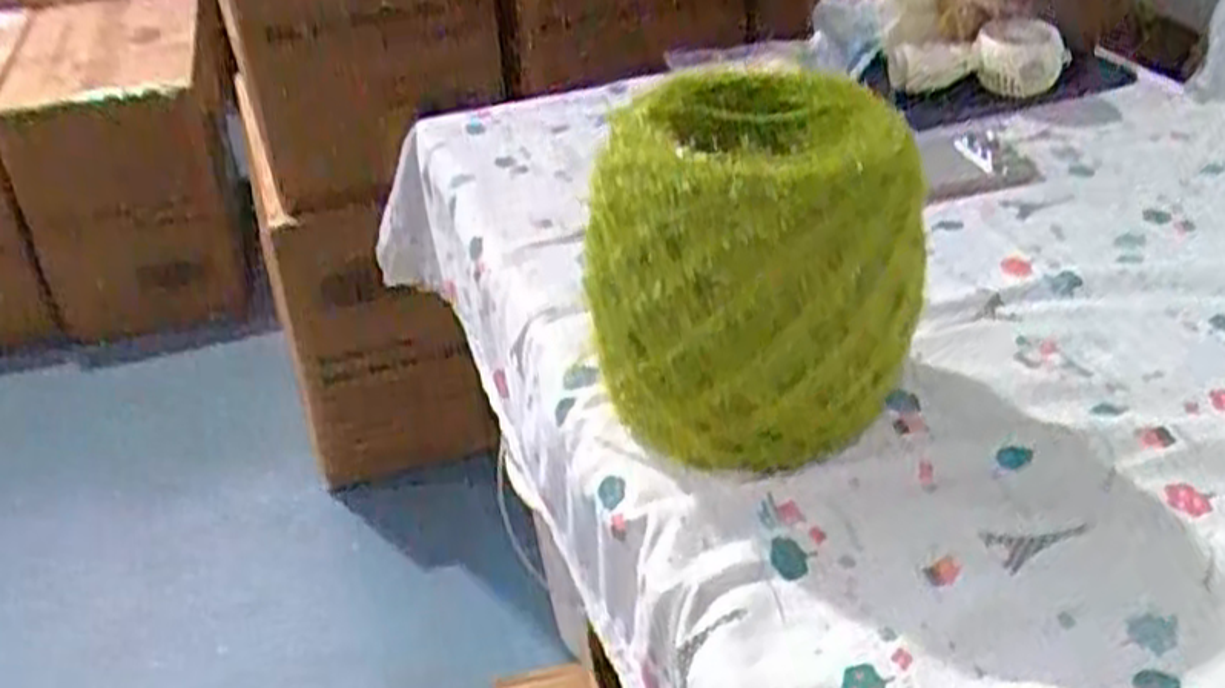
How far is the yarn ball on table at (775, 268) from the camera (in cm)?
55.9
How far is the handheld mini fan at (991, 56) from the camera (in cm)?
88.7
